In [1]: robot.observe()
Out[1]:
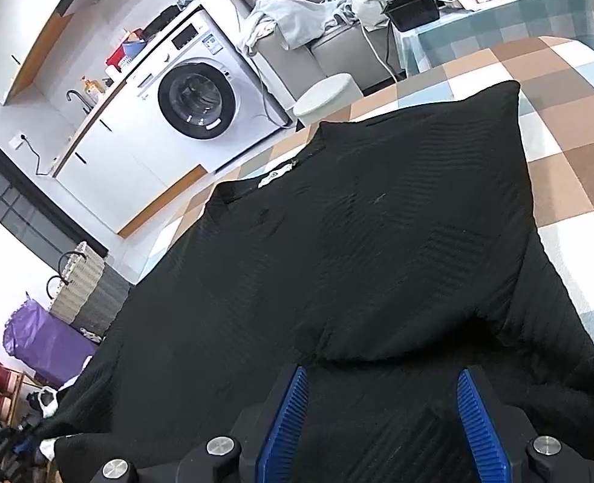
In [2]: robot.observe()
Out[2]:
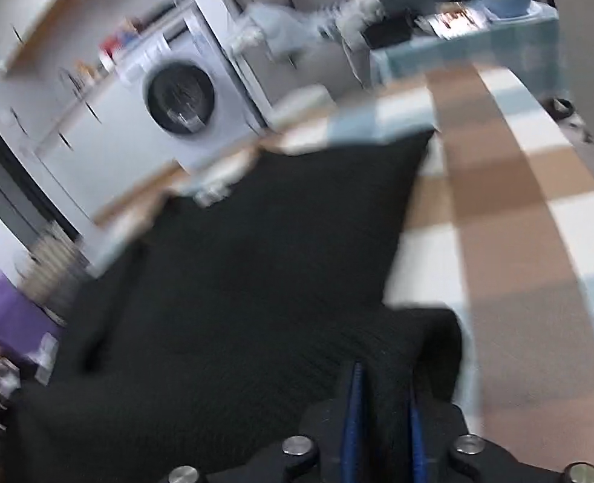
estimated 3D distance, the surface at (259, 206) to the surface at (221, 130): 228 cm
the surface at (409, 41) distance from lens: 105 cm
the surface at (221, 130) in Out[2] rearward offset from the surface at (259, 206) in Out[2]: 210 cm
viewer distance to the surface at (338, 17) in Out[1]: 167 cm
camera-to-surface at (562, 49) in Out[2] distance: 79 cm
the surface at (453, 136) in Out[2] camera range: 31 cm
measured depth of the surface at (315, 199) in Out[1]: 36 cm
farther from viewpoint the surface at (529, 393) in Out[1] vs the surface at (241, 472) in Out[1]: the surface at (529, 393) in Out[1]
